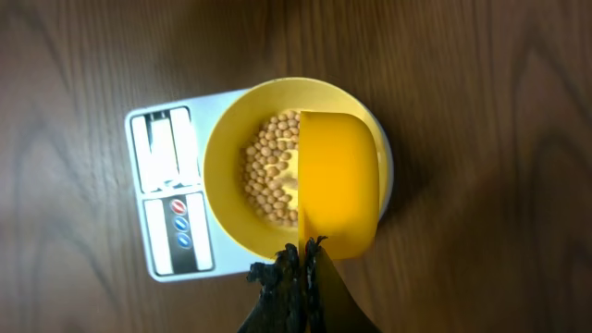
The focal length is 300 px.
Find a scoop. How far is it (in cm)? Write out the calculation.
Pixel: (338, 158)
Endpoints: (339, 113), (339, 258)
Size in the image = 258 - 113 = 145 px
Real size ≈ 6.0 cm
Distance = focal length × real size / size in the image = 300 × 6.0 / 145 = 12.4 cm
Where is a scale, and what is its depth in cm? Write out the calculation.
Pixel: (191, 251)
Endpoints: (184, 100), (211, 275)
Size in the image = √((211 - 184)² + (275 - 100)²) = 177 px
Real size ≈ 15.0 cm
Distance = focal length × real size / size in the image = 300 × 15.0 / 177 = 25.4 cm
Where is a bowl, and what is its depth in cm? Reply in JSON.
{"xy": [280, 95], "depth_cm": 20.5}
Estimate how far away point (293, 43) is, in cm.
27.4
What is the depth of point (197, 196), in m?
0.253
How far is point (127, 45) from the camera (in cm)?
27.2
